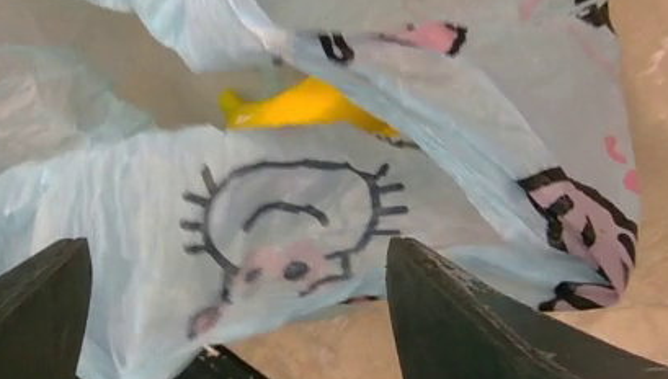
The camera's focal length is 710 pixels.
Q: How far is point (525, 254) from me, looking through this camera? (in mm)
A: Approx. 206 millimeters.
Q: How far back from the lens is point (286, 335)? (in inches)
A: Approx. 15.3 inches.
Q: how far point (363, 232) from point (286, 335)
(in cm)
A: Approx. 20.5 centimeters.
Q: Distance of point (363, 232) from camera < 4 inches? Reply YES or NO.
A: NO.
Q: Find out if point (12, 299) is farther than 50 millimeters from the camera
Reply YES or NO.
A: YES.
